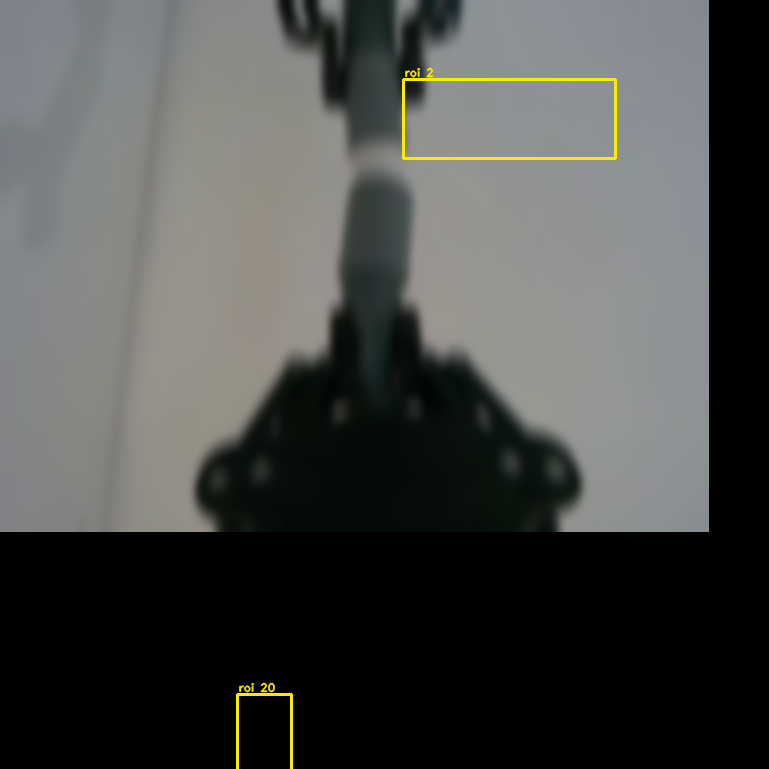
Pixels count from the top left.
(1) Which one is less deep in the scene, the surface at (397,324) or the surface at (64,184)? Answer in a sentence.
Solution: The surface at (397,324) is in front.
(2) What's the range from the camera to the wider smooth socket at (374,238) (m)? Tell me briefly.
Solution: 0.164 meters, roughly.
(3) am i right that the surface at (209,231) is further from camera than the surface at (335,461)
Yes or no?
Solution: Yes
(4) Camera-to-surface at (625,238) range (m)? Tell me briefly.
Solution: Somewhere near 0.437 meters.
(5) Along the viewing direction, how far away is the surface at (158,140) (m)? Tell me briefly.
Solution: Close to 0.354 meters.
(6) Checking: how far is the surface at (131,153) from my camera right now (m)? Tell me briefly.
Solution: About 0.320 meters.
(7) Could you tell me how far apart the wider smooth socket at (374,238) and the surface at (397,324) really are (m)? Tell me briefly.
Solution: Approximately 0.033 meters.
